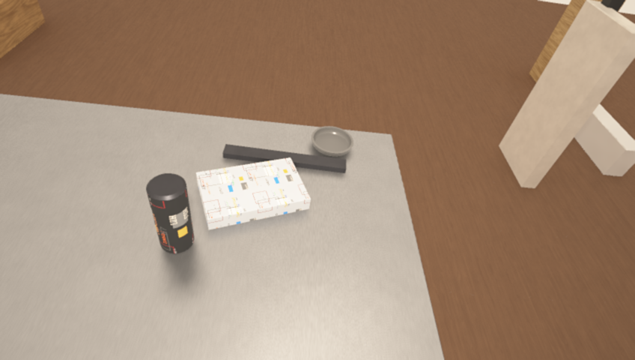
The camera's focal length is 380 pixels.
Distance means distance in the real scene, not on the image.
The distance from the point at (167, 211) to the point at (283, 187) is 227mm.
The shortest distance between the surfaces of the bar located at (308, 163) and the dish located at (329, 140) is 11mm.
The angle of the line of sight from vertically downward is 46°.
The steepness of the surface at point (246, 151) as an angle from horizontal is 1°.
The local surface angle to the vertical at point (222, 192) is 90°.
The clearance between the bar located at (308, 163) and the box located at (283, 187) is 5mm.
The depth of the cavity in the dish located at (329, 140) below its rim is 14mm.
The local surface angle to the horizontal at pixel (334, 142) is 0°.
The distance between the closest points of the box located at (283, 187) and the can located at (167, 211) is 26mm.
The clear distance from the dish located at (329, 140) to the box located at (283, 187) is 79mm.
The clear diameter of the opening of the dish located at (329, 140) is 85mm.
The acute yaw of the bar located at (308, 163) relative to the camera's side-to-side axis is 2°.
